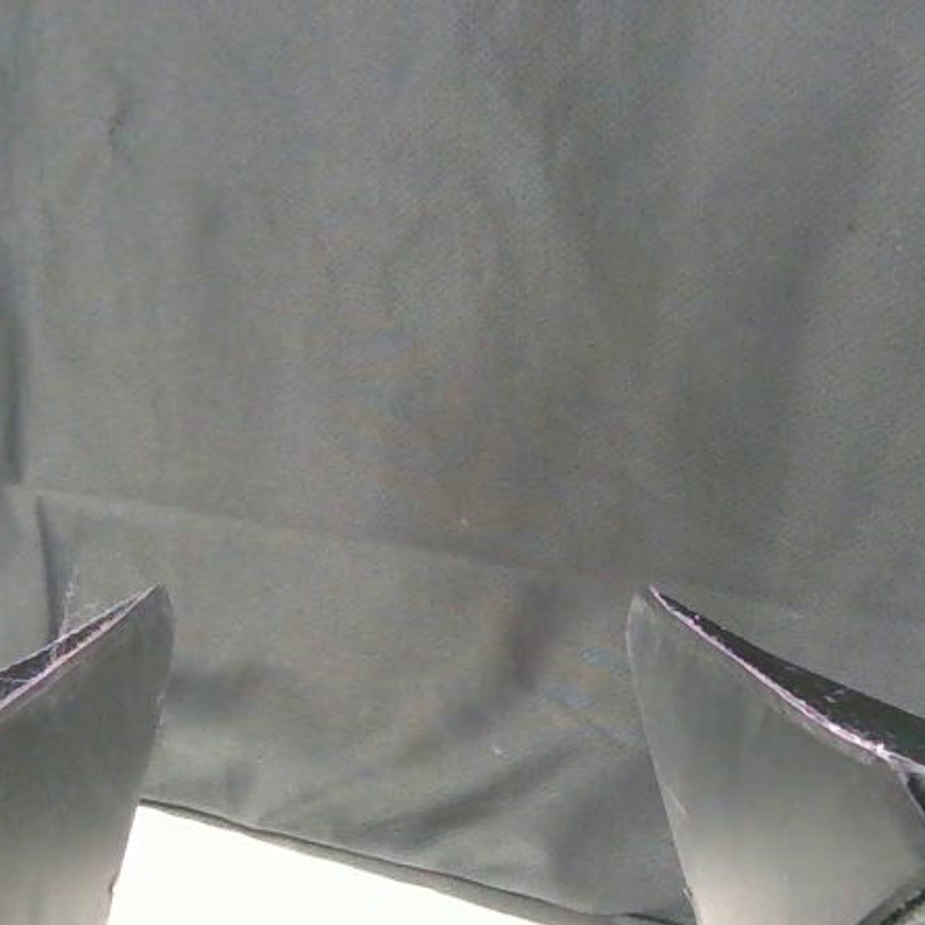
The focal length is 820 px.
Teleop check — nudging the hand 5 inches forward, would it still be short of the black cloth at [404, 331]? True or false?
false
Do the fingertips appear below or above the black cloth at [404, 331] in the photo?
below
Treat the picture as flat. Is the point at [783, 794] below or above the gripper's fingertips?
below
